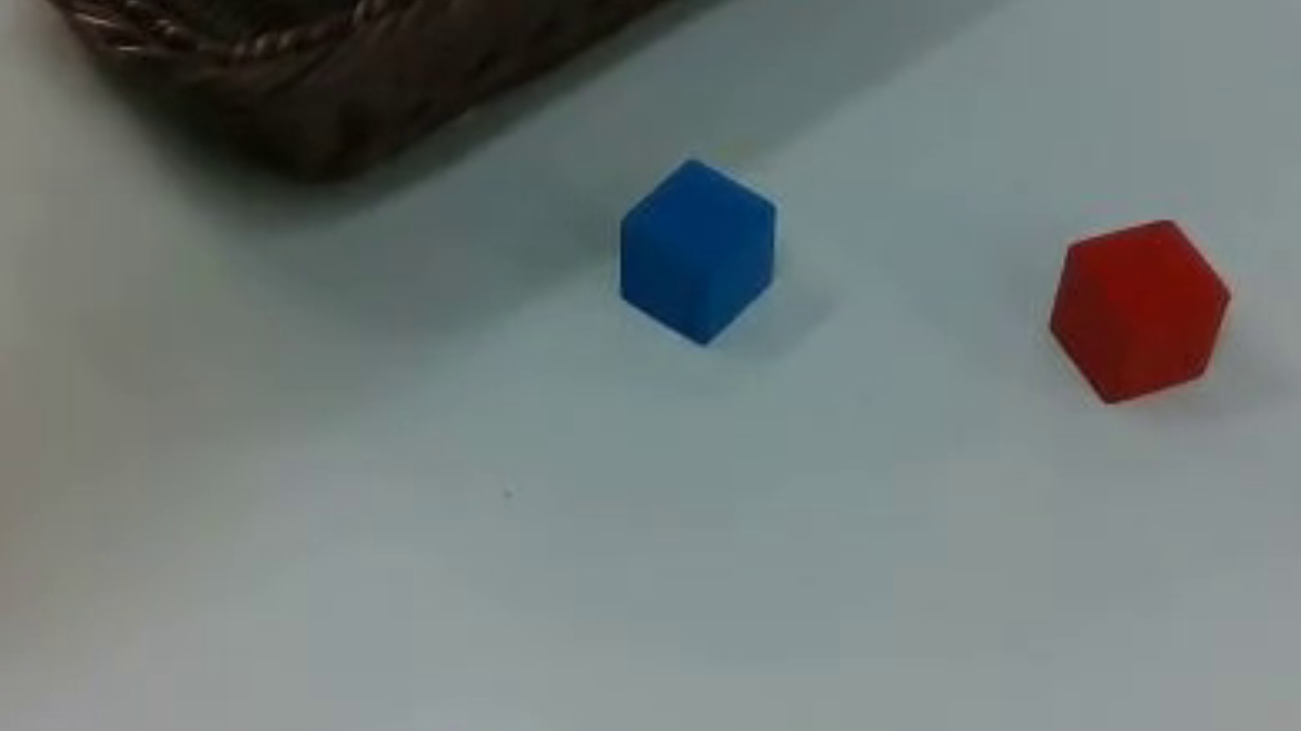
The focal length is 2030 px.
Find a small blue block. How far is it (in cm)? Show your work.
Position in the image: (695, 252)
Edge pixels: (656, 319), (736, 185)
Apparent span = sqrt((736 - 656)^2 + (319 - 185)^2) = 156 px
Real span: about 4.0 cm
Distance from the camera = focal length * real span / apparent span = 2030 * 4.0 / 156 = 52.1 cm
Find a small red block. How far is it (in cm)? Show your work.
Position in the image: (1139, 302)
Edge pixels: (1057, 333), (1227, 284)
Apparent span = sqrt((1227 - 1057)^2 + (333 - 284)^2) = 177 px
Real span: about 4.2 cm
Distance from the camera = focal length * real span / apparent span = 2030 * 4.2 / 177 = 48.2 cm
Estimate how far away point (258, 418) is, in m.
0.503
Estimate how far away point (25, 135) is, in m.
0.573
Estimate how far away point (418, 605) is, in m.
0.465
